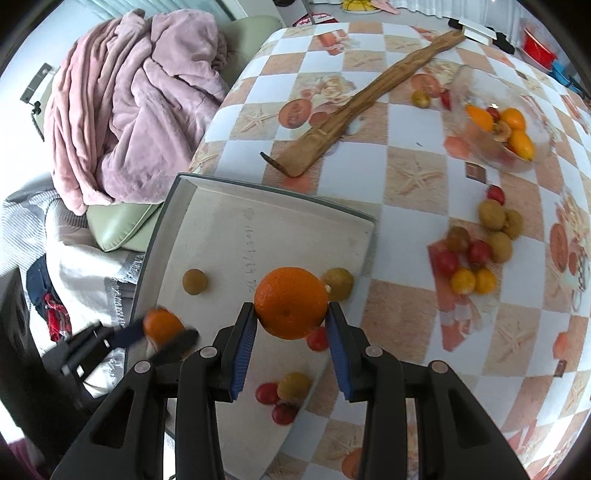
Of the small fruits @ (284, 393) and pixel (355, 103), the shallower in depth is the small fruits @ (284, 393).
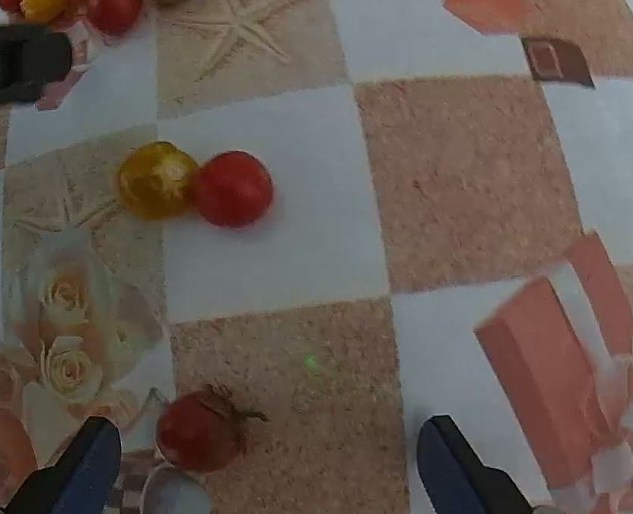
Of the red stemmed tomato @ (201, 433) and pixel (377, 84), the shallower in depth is the red stemmed tomato @ (201, 433).
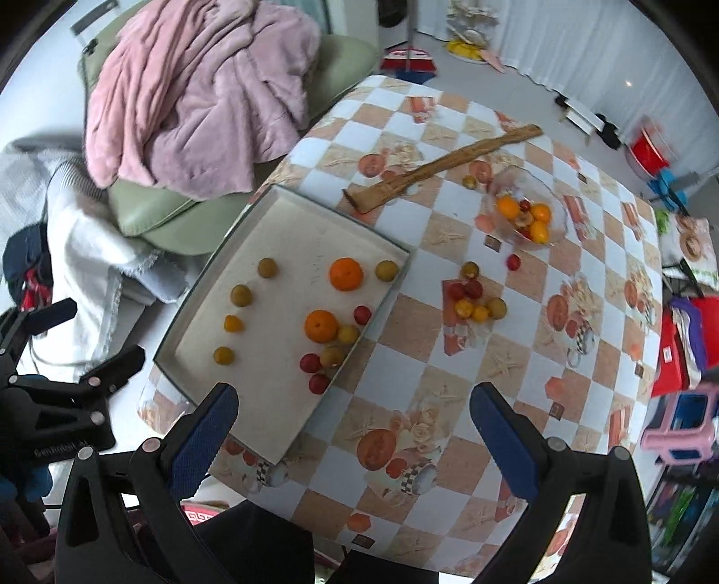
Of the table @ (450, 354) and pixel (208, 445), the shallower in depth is pixel (208, 445).
